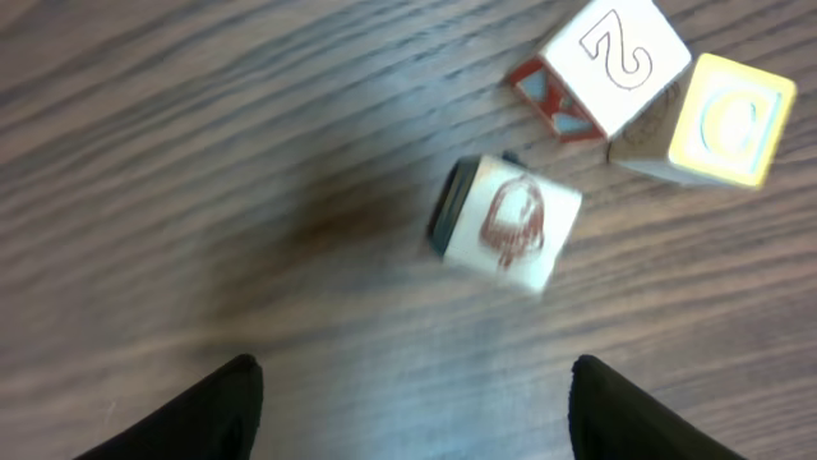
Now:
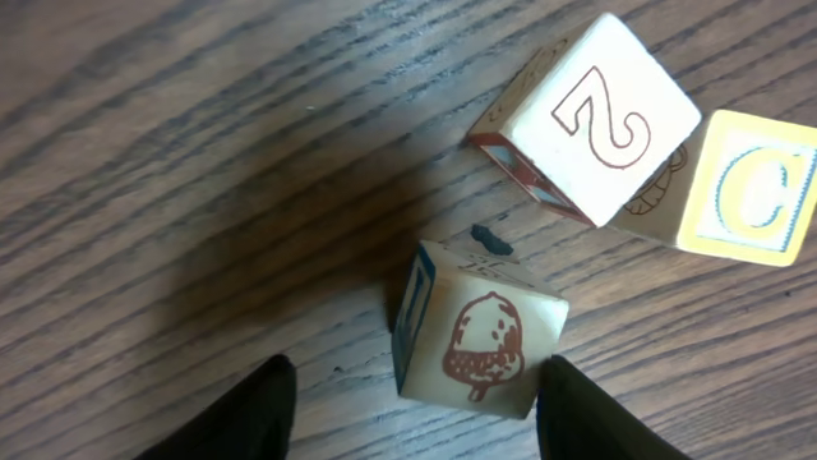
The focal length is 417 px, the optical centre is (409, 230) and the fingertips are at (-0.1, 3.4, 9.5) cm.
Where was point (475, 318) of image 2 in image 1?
[509, 195]
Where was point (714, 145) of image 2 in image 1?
[700, 80]
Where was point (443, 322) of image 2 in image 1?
[484, 195]
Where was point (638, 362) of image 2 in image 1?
[633, 287]
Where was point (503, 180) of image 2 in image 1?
[531, 117]
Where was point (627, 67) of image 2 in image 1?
[638, 12]
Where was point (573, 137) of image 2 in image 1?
[594, 61]
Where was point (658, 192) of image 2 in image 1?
[655, 122]
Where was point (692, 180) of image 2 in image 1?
[682, 107]
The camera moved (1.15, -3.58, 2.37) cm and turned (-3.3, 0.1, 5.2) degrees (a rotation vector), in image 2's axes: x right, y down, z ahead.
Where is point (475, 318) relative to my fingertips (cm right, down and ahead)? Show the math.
In image 1: (509, 195)
Lens distortion: small
Without the rotation = (509, 195) rotated by (3.3, -0.1, -5.2) degrees = (504, 162)
Disparity in y = 162 - 318 = -156 px
Pixels from centre = 162 - 230 = -68 px
Depth = (focal length × move down - pixels from centre × move ahead) / disparity = (417 × (-3.58) - (-68) × 2.37) / (-156) = (-1492.86 - (-161.16)) / (-156) = -1331.7 / (-156) = 8.5 cm
Right of the camera = (x - centre x) × depth / focal length = (475 - 409) × 8.5 / 417 = 1.3 cm
Down from the camera = (y - centre y) × depth / focal length = (318 - 230) × 8.5 / 417 = 1.8 cm
From the fingertips = (right, down, depth) - fingertips = (1.3, 1.8, 8.5) - (-0.1, 3.4, 9.5) = (1.4, -1.6, -1.0) cm
Would closing now pinch that exact spot? no
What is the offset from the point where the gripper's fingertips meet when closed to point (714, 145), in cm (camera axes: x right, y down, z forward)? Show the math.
In image 1: (700, 80)
Lens distortion: small
Without the rotation = (700, 80) rotated by (3.3, -0.1, -5.2) degrees = (690, 26)
Disparity in y = 26 - 145 = -119 px
Pixels from centre = 26 - 230 = -204 px
Depth = (focal length × move down - pixels from centre × move ahead) / disparity = (417 × (-3.58) - (-204) × 2.37) / (-119) = (-1492.86 - (-483.48)) / (-119) = -1009.38 / (-119) = 8.5 cm
Right of the camera = (x - centre x) × depth / focal length = (714 - 409) × 8.5 / 417 = 6.2 cm
Down from the camera = (y - centre y) × depth / focal length = (145 - 230) × 8.5 / 417 = -1.7 cm
From the fingertips = (right, down, depth) - fingertips = (6.2, -1.7, 8.5) - (-0.1, 3.4, 9.5) = (6.3, -5.1, -1.0) cm
Would closing now pinch that exact spot? no
